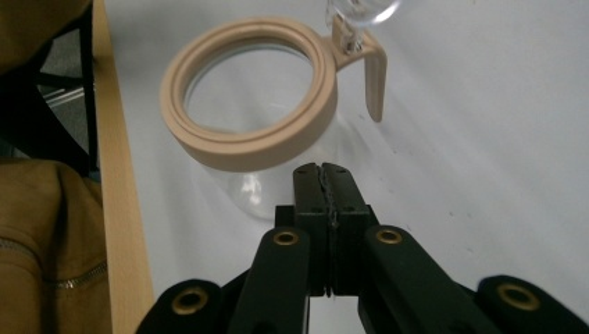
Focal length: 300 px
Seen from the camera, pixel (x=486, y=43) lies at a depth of 24.1 cm.
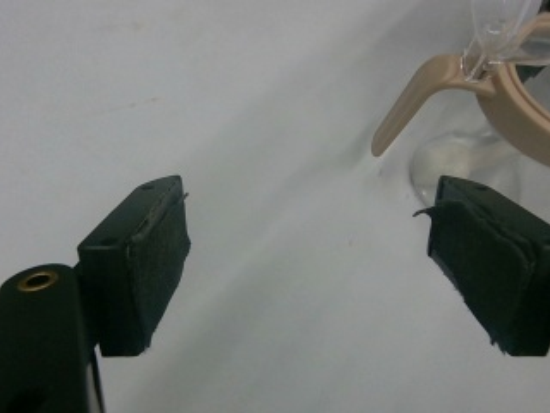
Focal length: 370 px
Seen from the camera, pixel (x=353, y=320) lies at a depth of 19.6 cm.
